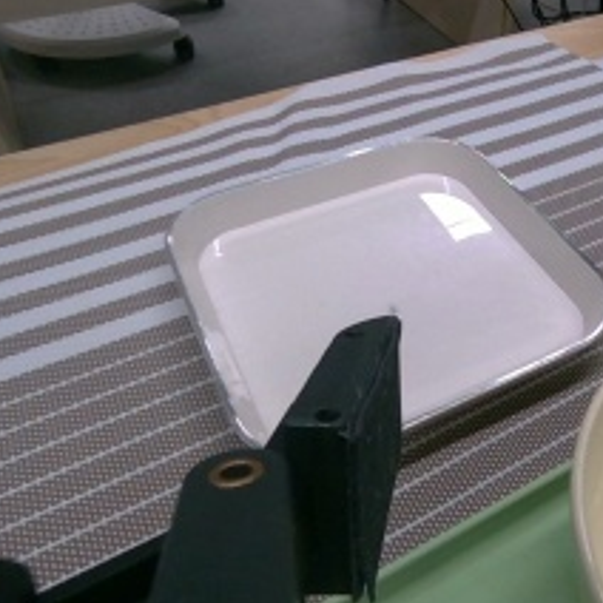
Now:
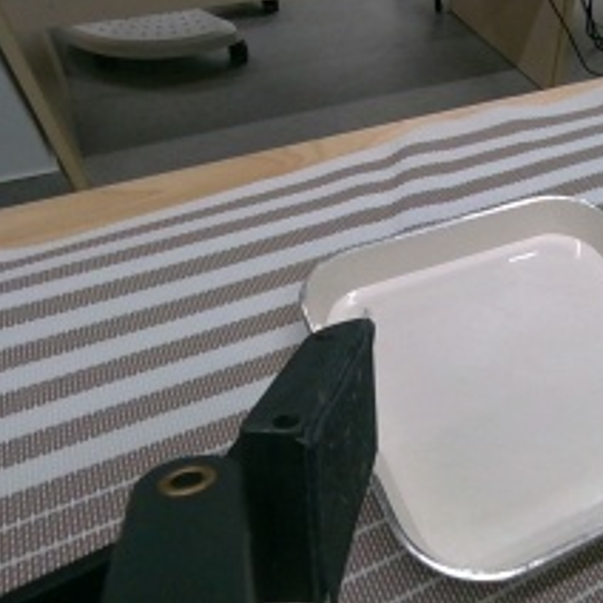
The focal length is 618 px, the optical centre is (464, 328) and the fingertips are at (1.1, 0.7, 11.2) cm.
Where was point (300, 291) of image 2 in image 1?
[168, 235]
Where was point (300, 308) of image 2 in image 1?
[169, 251]
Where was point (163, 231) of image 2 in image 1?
[50, 190]
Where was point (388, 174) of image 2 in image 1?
[273, 130]
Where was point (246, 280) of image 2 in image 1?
[125, 228]
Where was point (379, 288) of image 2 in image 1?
[250, 230]
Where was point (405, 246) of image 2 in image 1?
[271, 188]
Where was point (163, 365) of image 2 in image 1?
[38, 306]
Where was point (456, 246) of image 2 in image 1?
[325, 188]
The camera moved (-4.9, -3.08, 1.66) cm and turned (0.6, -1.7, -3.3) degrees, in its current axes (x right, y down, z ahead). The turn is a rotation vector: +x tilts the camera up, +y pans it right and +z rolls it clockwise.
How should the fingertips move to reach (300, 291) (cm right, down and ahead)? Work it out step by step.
In image 1: (168, 235)
Lens distortion: small
Corrected for the turn = (168, 235) rotated by (-0.6, 1.7, 3.3) degrees = (196, 227)
Disparity in x = 196 - 300 = -104 px
Pixels from centre = 196 - 464 = -268 px
Depth = (focal length · move right - pixels from centre · move ahead) / disparity = (618 · (-4.9) - (-268) · 1.66) / (-104) = (-3028.2 - (-444.88)) / (-104) = -2583.32 / (-104) = 24.8 cm
Right of the camera = (x - centre x) · depth / focal length = (300 - 464) · 24.8 / 618 = -6.6 cm
Down from the camera = (y - centre y) · depth / focal length = (291 - 328) · 24.8 / 618 = -1.5 cm
From the fingertips = (right, down, depth) - fingertips = (-6.6, -1.5, 24.8) - (1.1, 0.7, 11.2) = (-7.7, -2.2, 13.6) cm
Would the fingertips close on that exact spot? no
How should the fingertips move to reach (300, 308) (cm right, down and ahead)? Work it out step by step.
In image 1: (169, 251)
Lens distortion: small
Corrected for the turn = (169, 251) rotated by (-0.6, 1.7, 3.3) degrees = (196, 242)
Disparity in x = 196 - 300 = -104 px
Pixels from centre = 196 - 464 = -268 px
Depth = (focal length · move right - pixels from centre · move ahead) / disparity = (618 · (-4.9) - (-268) · 1.66) / (-104) = (-3028.2 - (-444.88)) / (-104) = -2583.32 / (-104) = 24.8 cm
Right of the camera = (x - centre x) · depth / focal length = (300 - 464) · 24.8 / 618 = -6.6 cm
Down from the camera = (y - centre y) · depth / focal length = (308 - 328) · 24.8 / 618 = -0.8 cm
From the fingertips = (right, down, depth) - fingertips = (-6.6, -0.8, 24.8) - (1.1, 0.7, 11.2) = (-7.7, -1.5, 13.6) cm
Would the fingertips close on that exact spot? no
